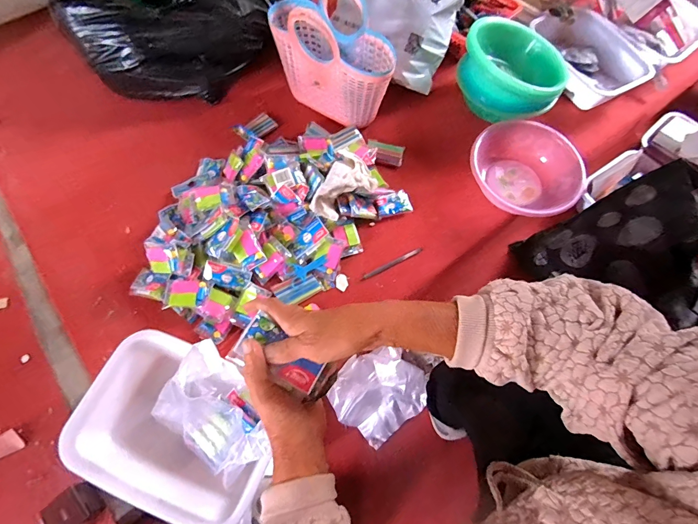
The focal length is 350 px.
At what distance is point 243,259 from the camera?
66.5cm

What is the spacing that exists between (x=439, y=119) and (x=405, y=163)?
0.16 m

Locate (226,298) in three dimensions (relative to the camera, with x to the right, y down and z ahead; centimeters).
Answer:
(-22.5, 6.8, 64.9)

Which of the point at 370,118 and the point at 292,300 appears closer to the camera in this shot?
the point at 292,300

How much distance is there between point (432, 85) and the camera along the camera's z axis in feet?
2.95

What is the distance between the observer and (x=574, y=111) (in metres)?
0.91

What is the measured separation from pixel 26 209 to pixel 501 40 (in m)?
1.09

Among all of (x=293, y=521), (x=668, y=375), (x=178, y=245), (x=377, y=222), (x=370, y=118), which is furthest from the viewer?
(x=370, y=118)

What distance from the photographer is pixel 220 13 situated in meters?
0.75

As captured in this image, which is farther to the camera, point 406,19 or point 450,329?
point 406,19

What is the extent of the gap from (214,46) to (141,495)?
0.84 m

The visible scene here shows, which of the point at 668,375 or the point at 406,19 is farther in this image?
the point at 406,19

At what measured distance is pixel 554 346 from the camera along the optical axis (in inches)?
11.49

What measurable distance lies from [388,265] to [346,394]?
285 mm

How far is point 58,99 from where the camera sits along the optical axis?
0.86m

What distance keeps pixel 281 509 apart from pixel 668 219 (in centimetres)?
79.7

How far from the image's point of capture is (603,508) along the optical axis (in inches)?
8.59

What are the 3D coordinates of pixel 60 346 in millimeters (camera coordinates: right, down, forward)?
(-511, 152, 631)

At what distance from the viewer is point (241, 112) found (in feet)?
2.79

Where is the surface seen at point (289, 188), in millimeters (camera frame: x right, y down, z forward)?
(-114, -140, 686)

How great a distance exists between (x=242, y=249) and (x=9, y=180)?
55.8 cm

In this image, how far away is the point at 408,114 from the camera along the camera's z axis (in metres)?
0.87

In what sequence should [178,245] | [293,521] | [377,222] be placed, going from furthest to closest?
1. [377,222]
2. [178,245]
3. [293,521]
